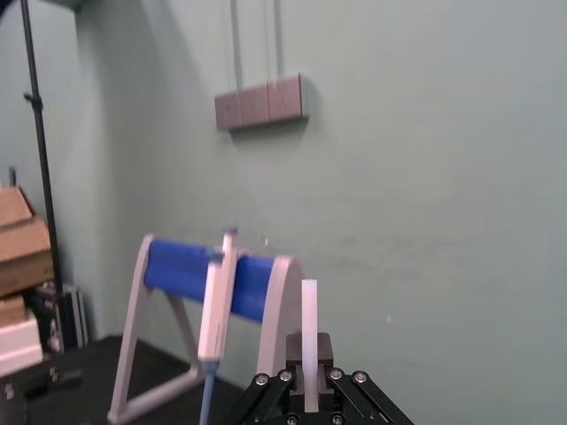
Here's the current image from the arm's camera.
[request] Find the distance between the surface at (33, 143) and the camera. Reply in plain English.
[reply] It's 175.8 centimetres away.
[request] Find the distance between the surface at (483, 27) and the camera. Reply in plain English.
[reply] It's 56.2 centimetres away.
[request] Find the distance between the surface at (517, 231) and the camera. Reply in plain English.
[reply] It's 56.8 centimetres away.
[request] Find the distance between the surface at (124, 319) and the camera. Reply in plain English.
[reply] It's 139.2 centimetres away.
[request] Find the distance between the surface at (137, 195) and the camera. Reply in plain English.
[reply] It's 121.9 centimetres away.
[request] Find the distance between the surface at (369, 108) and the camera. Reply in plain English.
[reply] It's 69.0 centimetres away.
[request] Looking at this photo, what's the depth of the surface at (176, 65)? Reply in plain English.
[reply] Looks like 101.5 centimetres.
